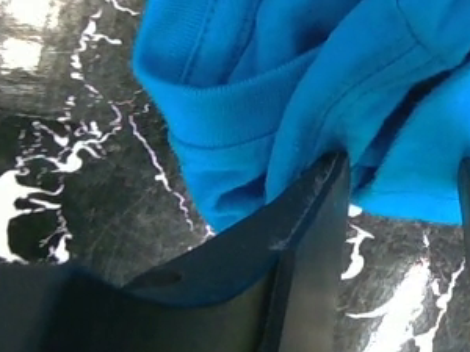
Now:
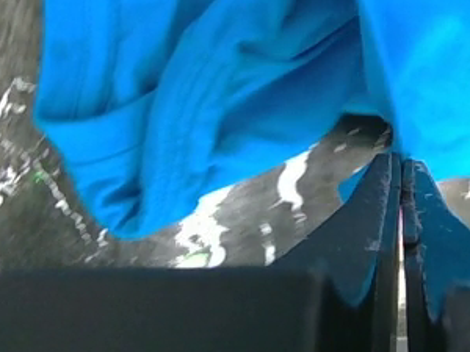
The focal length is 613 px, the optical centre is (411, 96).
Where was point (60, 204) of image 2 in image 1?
[159, 177]
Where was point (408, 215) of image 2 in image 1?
on the gripper
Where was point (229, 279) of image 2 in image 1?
on the gripper
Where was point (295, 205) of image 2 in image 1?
out of view
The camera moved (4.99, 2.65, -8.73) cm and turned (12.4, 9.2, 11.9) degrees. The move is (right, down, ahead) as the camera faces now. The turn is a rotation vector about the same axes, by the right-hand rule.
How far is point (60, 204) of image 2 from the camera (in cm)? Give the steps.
In image 1: (159, 177)
Lens distortion: small
With the camera's turn undone = (159, 177) rotated by (-12.4, -9.2, -11.9) degrees = (54, 402)
Parallax in y = 402 - 204 = 198 px
Pixels from centre = 402 - 96 = 306 px
Depth = (focal length * move down - pixels from centre * move ahead) / parallax = (613 * 2.65 - 306 * (-8.73)) / 198 = (1624.45 - (-2671.38)) / 198 = 4295.83 / 198 = 21.7 cm
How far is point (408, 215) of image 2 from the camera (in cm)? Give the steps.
In image 1: it moves with the camera, so can't triangulate
Depth by eye ≈ 10.6 cm
